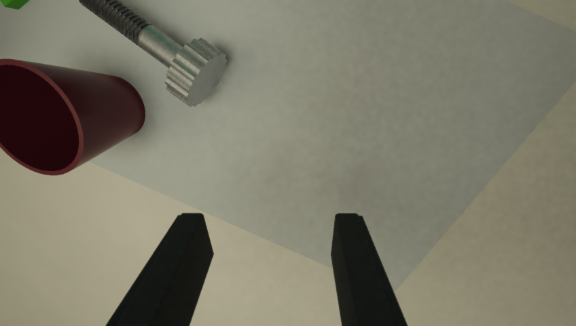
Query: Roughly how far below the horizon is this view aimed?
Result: around 67°
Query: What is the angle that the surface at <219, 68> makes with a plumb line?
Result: around 0°
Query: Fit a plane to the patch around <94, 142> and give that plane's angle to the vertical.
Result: around 7°
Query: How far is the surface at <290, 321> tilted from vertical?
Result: around 90°
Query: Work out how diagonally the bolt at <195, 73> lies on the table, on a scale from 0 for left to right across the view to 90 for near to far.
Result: around 36°
